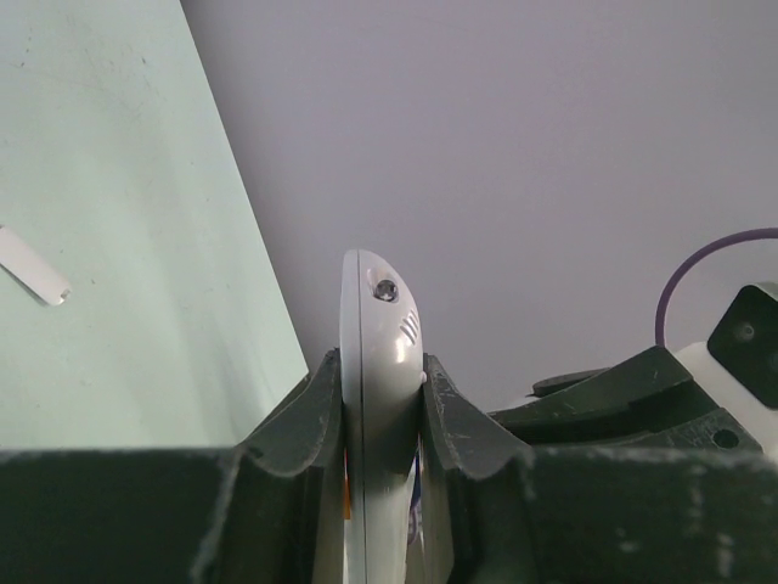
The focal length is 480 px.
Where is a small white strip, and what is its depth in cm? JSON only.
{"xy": [20, 260], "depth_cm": 32.9}
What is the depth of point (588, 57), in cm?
71.7
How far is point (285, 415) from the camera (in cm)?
9.5
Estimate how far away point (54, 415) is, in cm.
32.1
